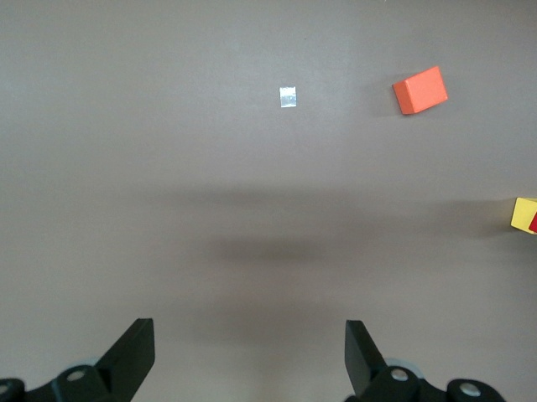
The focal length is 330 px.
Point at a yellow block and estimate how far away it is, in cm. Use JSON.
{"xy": [524, 213], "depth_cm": 51.4}
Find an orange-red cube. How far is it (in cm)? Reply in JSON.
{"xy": [422, 91], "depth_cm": 45.5}
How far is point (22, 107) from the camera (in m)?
0.509
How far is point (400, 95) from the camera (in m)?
0.484
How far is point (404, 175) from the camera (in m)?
0.528
